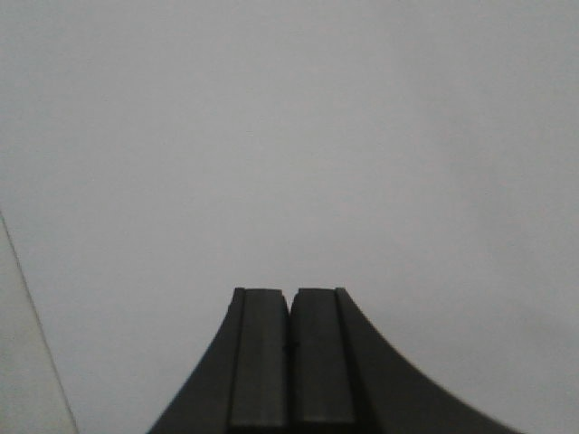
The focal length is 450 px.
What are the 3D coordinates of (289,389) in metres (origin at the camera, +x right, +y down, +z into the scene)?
(0.000, 0.033, 0.078)

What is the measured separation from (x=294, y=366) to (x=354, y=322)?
1.8 cm

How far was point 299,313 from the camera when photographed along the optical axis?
98 mm

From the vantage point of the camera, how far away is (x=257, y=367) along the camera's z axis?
0.267 ft

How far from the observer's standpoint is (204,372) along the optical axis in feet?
0.264

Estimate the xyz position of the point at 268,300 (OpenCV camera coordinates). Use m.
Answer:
(-0.005, 0.023, 0.101)

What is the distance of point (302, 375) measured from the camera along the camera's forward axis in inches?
3.24

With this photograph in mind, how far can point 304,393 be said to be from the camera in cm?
7.9

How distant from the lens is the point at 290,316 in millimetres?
99

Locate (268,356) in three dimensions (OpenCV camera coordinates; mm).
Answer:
(-4, 29, 84)

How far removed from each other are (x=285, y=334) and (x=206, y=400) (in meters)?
0.023

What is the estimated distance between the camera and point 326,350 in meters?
0.088

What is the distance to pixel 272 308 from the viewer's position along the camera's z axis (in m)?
0.098

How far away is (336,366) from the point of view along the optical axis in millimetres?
85

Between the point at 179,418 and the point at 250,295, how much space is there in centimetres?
4.0

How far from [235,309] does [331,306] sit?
22 millimetres

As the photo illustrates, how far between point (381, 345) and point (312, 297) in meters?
0.021
